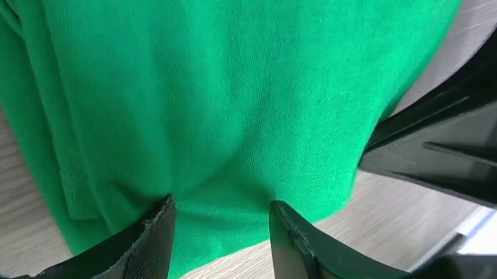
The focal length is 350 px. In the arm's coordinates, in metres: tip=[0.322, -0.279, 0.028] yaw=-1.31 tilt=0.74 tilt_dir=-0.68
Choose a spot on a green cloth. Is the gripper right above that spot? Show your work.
Green cloth: pixel (224, 78)
Spot straight below the gripper: (211, 197)
Error right in the picture ≈ 0.005 m
Error up in the picture ≈ 0.053 m
Picture right, in the arm's axes = (cos(yaw), sin(yaw)) = (cos(-1.31), sin(-1.31)) = (0.258, -0.966)
Picture up, in the arm's axes = (-sin(yaw), cos(yaw)) = (0.966, 0.258)
Move = error right * picture right + error up * picture up = 0.005 * (0.258, -0.966) + 0.053 * (0.966, 0.258) = (0.052, 0.009) m
New position = tip + move = (0.322, -0.279) + (0.052, 0.009) = (0.374, -0.270) m
Length of the move = sqrt(0.052^2 + 0.009^2) = 0.053 m
Lined up (within 0.02 m)? 0.053 >= 0.02, so no
